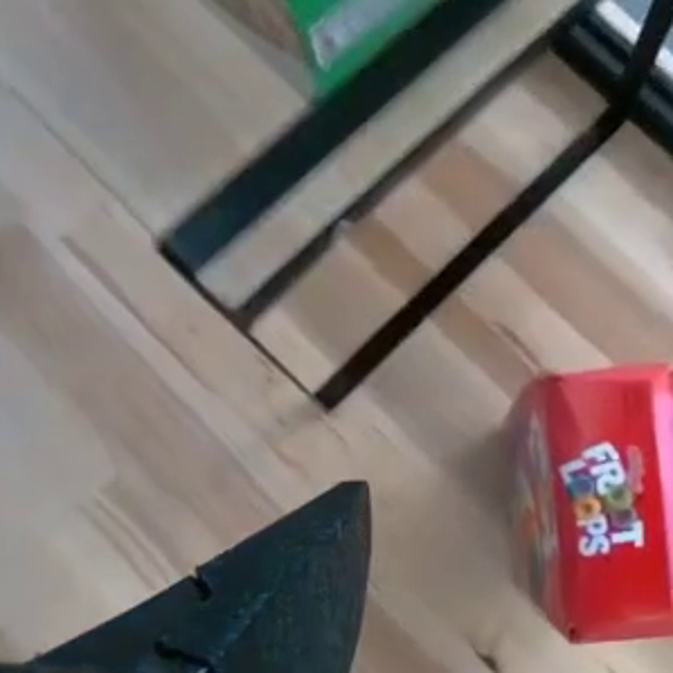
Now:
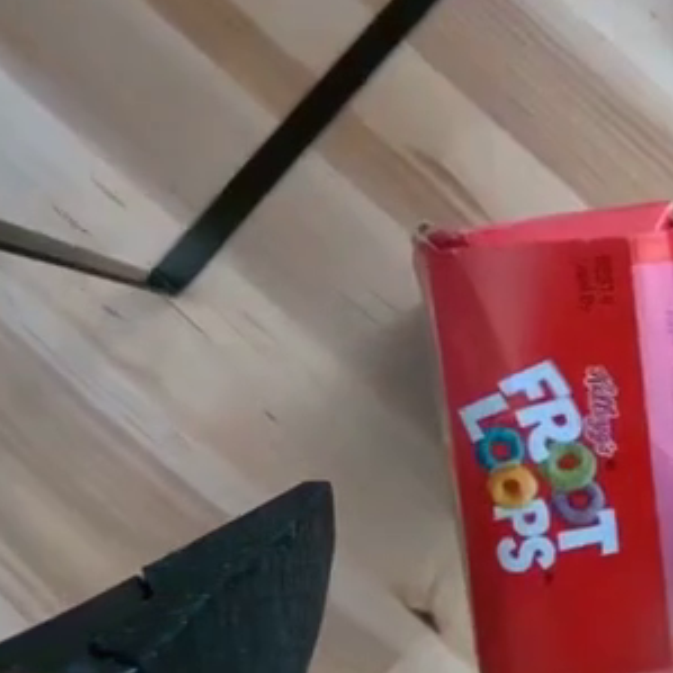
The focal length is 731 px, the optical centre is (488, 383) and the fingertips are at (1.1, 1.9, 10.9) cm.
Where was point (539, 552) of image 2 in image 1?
[601, 545]
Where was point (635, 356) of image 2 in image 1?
[654, 442]
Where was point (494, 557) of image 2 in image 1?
[576, 547]
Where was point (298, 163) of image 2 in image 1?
[418, 328]
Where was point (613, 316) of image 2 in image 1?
[642, 420]
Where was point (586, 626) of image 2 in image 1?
[626, 588]
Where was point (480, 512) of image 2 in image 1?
[569, 521]
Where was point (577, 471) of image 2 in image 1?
[622, 500]
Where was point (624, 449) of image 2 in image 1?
[647, 489]
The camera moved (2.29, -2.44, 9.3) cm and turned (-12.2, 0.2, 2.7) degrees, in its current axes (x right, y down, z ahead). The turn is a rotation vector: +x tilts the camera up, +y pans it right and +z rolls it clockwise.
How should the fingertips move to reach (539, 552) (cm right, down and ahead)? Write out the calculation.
Match in image 1: (601, 545)
Lens distortion: small
Without the rotation = (601, 545) rotated by (12.2, -0.2, -2.7) degrees = (600, 382)
Parallax in y = 382 − 552 = -170 px
Pixels from centre = 382 − 383 = -1 px
Depth = (focal length × move down − pixels from centre × move ahead) / parallax = (731 × (-2.44) − (-1) × 9.3) / (-170) = (-1783.64 − (-9.3)) / (-170) = -1774.34 / (-170) = 10.4 cm
Right of the camera = (x − centre x) × depth / focal length = (539 − 488) × 10.4 / 731 = 0.7 cm
Down from the camera = (y − centre y) × depth / focal length = (552 − 383) × 10.4 / 731 = 2.4 cm
From the fingertips = (right, down, depth) − fingertips = (0.7, 2.4, 10.4) − (1.1, 1.9, 10.9) = (-0.4, 0.5, -0.5) cm
Would the fingertips close on that exact spot? yes
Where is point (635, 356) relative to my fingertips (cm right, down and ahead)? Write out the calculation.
Match in image 1: (654, 442)
Lens distortion: small
Without the rotation = (654, 442) rotated by (12.2, -0.2, -2.7) degrees = (651, 278)
Parallax in y = 278 − 356 = -78 px
Pixels from centre = 278 − 383 = -105 px
Depth = (focal length × move down − pixels from centre × move ahead) / parallax = (731 × (-2.44) − (-105) × 9.3) / (-78) = (-1783.64 − (-976.5)) / (-78) = -807.14 / (-78) = 10.3 cm
Right of the camera = (x − centre x) × depth / focal length = (635 − 488) × 10.3 / 731 = 2.1 cm
Down from the camera = (y − centre y) × depth / focal length = (356 − 383) × 10.3 / 731 = -0.4 cm
From the fingertips = (right, down, depth) − fingertips = (2.1, -0.4, 10.3) − (1.1, 1.9, 10.9) = (1.0, -2.3, -0.6) cm
Would the fingertips close on that exact spot? no
